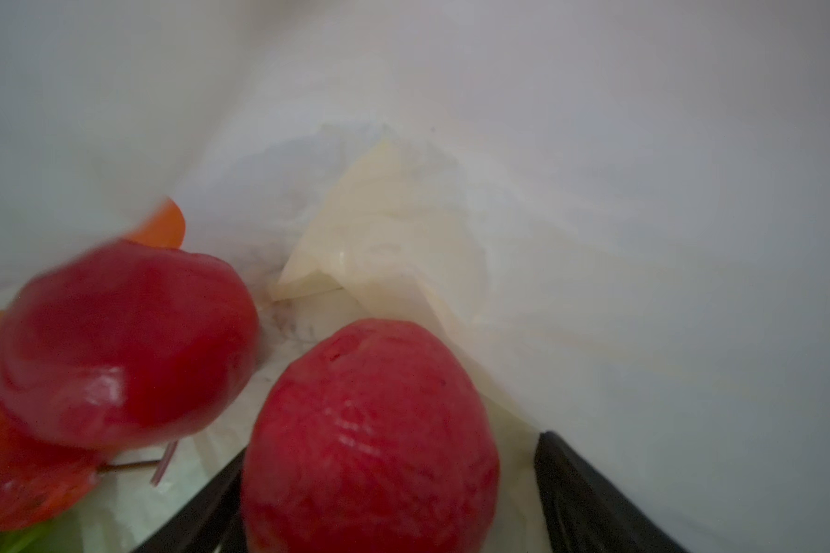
### Distance and direction, both horizontal and vertical, from the gripper's aim to the round red fruit seen at (368, 434)?
9 millimetres to the left, then 31 millimetres up

